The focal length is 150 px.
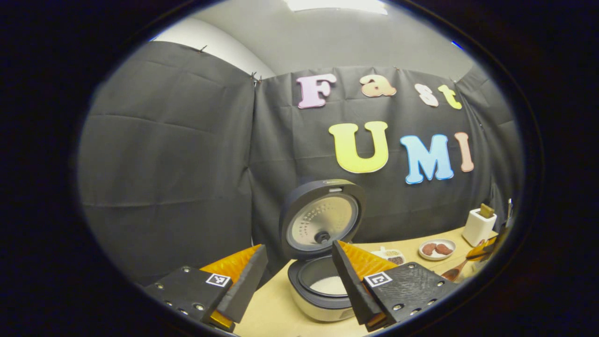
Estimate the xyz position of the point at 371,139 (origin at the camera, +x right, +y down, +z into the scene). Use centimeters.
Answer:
(42.9, -20.8, 79.7)

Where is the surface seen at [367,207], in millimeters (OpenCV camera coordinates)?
(383, 240, 757)

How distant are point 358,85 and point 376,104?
0.234 metres

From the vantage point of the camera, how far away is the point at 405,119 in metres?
0.727

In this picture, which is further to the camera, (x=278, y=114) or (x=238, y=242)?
(x=278, y=114)

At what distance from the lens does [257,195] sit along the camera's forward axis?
3.198ft

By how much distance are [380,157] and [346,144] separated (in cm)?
22.0

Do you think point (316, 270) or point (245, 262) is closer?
point (245, 262)

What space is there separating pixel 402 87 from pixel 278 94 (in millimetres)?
995

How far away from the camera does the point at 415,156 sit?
68.4 centimetres

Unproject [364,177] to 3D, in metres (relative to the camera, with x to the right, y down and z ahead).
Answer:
(0.362, 0.045, 0.774)

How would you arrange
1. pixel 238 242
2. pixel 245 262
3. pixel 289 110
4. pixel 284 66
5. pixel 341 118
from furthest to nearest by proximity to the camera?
pixel 284 66 > pixel 289 110 > pixel 341 118 > pixel 238 242 > pixel 245 262

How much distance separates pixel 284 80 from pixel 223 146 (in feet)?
2.787

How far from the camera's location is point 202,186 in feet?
2.157

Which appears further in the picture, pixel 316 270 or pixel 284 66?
pixel 284 66

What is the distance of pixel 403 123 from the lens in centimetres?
73.0

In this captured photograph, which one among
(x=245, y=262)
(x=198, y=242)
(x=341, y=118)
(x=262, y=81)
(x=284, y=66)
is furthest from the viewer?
(x=284, y=66)

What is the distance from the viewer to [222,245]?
0.666 m

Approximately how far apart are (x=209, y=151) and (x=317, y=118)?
0.714 metres

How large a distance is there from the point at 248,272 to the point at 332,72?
139.5 centimetres

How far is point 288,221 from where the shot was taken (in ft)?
1.076

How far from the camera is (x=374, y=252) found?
57.6cm

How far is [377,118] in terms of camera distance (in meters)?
0.797
